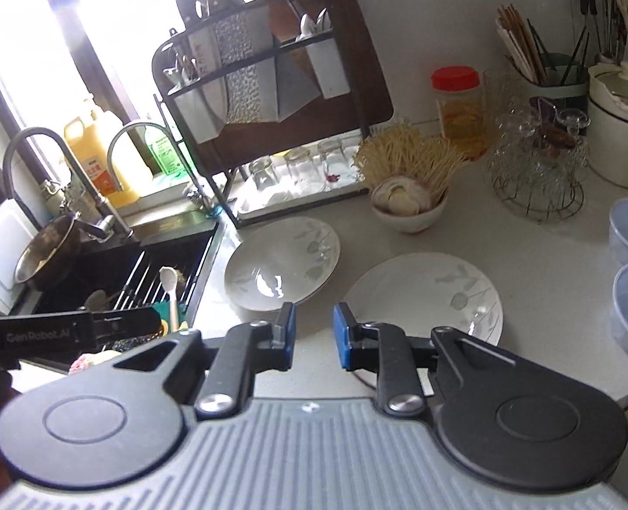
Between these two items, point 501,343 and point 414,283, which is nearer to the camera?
point 501,343

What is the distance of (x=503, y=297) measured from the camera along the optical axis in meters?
0.351

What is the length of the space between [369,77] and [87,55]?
2.516ft

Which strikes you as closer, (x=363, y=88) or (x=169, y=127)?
(x=363, y=88)

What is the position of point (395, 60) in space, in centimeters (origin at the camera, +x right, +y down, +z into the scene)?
(15.6, -36.7, 51.7)

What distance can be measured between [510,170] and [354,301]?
0.294m

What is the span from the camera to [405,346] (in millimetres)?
84

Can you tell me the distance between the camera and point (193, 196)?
690 millimetres

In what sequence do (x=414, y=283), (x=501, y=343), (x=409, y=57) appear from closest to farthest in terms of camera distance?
(x=501, y=343) < (x=414, y=283) < (x=409, y=57)

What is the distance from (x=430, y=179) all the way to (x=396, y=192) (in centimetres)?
6.1

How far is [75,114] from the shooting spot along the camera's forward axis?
25.05 inches

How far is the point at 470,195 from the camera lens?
48.9cm

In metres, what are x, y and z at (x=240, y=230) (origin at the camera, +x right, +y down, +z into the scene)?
(-0.145, -0.047, 0.618)

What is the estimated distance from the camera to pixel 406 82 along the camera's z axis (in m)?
0.546

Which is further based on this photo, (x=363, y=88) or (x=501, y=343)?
(x=363, y=88)

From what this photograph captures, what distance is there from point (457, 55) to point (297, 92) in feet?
1.098

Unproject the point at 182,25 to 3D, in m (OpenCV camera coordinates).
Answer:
(-0.193, -0.332, 0.354)

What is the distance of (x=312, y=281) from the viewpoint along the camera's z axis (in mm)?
462

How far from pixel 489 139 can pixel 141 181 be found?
890 millimetres

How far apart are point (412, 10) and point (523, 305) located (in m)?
0.525

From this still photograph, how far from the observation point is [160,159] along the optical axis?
74.5cm

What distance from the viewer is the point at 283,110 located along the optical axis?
47.7 cm

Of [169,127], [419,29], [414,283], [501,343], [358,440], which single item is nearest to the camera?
[358,440]
